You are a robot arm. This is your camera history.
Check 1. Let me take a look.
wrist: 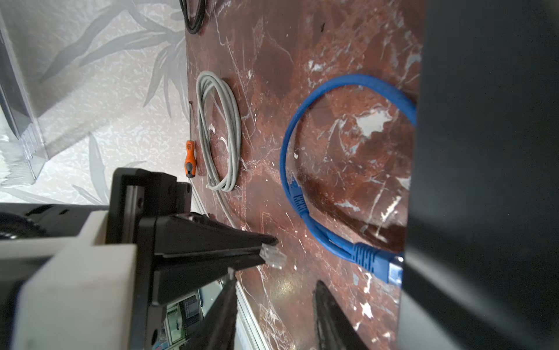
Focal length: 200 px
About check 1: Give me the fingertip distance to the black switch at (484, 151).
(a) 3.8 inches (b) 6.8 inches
(a)
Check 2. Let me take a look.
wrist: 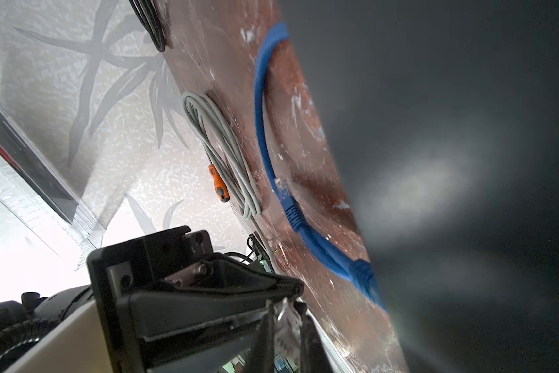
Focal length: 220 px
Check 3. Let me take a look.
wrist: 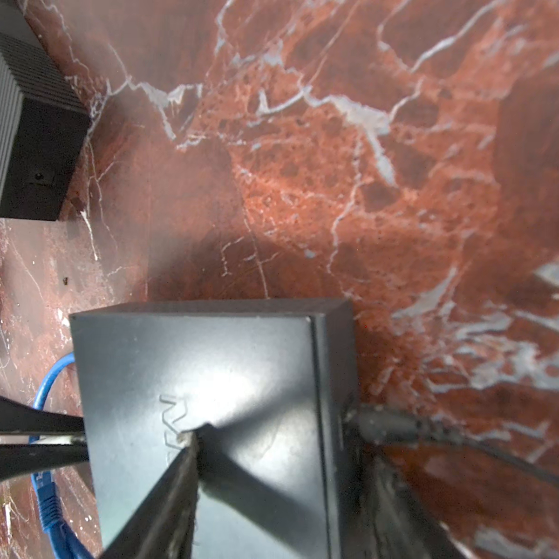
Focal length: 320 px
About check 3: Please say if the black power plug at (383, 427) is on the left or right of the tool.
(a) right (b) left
(a)
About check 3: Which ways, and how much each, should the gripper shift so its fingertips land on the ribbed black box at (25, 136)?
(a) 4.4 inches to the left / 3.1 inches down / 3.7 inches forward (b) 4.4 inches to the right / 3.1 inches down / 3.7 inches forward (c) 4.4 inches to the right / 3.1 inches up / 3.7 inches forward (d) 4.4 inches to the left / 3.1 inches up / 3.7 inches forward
(d)
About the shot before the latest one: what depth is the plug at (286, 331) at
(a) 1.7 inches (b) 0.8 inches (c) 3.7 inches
(c)
